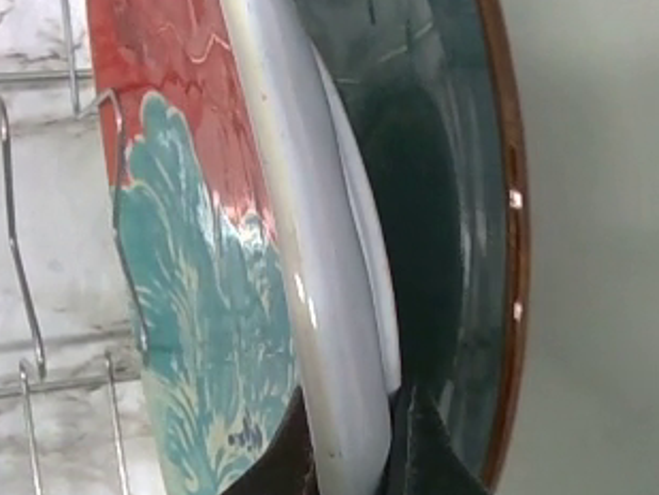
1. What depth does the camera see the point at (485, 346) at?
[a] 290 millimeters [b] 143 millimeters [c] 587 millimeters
b
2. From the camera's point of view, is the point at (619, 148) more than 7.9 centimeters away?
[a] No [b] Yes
b
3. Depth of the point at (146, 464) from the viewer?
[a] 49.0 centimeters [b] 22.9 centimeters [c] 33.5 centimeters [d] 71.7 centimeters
c
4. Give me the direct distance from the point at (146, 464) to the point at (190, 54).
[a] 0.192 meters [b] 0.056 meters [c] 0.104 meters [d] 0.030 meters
a
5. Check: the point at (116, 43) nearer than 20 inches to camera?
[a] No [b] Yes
b
